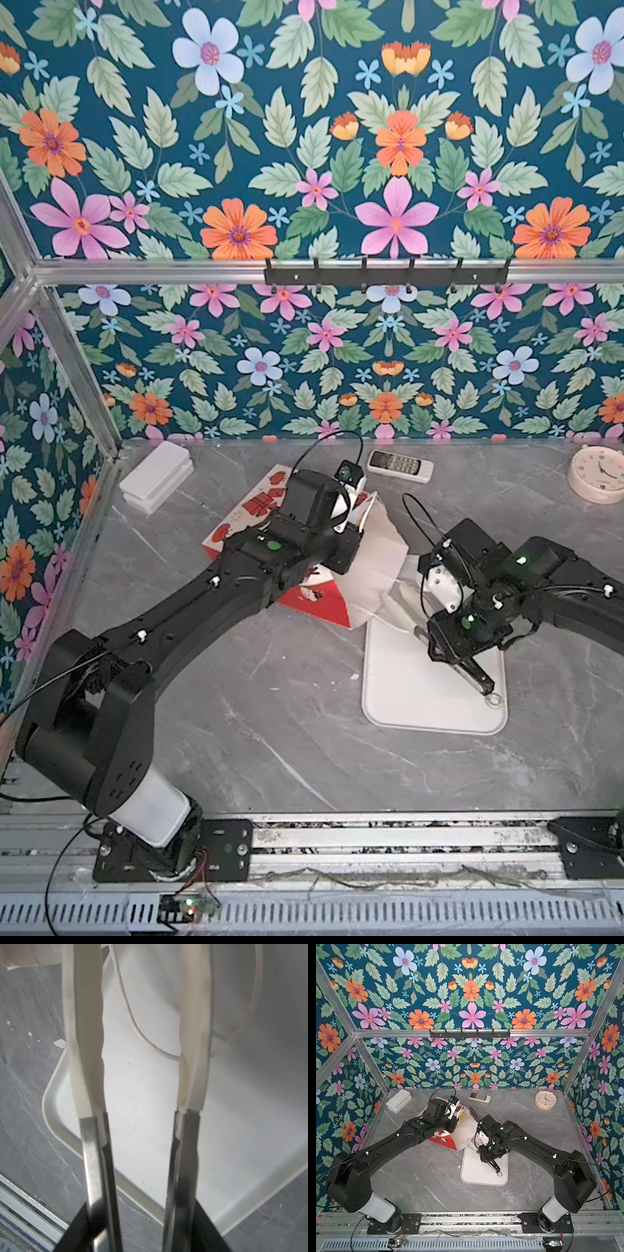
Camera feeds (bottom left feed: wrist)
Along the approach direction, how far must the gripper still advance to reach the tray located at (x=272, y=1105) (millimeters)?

78 mm

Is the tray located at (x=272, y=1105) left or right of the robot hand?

right

